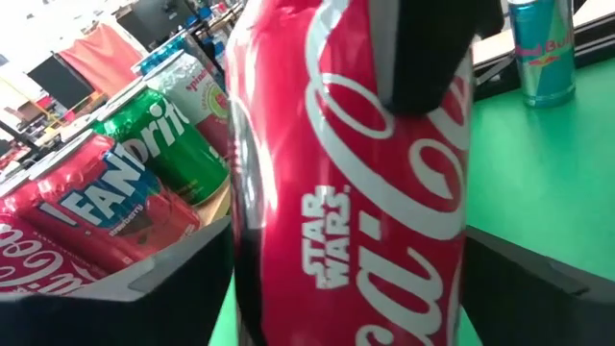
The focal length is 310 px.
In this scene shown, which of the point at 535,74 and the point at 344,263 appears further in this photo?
the point at 535,74

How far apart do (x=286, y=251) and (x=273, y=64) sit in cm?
4.1

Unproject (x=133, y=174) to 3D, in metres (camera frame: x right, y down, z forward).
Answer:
(-0.137, -0.001, 0.239)

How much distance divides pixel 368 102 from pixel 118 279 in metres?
0.062

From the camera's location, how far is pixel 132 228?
240mm

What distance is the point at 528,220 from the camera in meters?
0.291

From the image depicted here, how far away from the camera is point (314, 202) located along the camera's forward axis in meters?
0.066

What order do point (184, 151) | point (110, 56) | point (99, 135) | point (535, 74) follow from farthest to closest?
point (110, 56) → point (535, 74) → point (184, 151) → point (99, 135)

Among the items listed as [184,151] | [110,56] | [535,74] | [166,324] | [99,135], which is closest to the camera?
[166,324]

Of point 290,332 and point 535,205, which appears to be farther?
point 535,205

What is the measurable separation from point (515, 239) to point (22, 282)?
402 millimetres

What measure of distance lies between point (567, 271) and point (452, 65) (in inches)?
2.04

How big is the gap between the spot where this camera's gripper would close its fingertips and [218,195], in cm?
23.9

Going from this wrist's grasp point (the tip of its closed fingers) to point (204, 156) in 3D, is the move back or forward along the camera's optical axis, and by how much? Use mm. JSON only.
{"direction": "forward", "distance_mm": 202}

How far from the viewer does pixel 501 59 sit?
1.467 feet

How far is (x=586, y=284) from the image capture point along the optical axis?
6.1 cm

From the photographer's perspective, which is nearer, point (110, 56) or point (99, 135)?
point (99, 135)

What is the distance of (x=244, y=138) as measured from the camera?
0.073 meters

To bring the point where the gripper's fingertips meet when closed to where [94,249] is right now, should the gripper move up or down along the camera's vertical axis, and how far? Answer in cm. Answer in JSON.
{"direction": "down", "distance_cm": 4.6}

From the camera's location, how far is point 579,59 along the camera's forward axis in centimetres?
38.4

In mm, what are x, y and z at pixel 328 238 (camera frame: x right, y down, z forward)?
(4, 13, 66)

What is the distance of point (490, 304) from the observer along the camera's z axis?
3.16 inches

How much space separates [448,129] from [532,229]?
286 millimetres

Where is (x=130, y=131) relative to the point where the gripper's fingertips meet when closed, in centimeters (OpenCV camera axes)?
(-16.6, -5.8, 15.9)

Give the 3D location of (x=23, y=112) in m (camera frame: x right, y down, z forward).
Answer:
(-3.611, -0.792, 3.878)

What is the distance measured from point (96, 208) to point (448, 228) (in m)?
0.241

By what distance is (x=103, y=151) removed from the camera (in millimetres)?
226
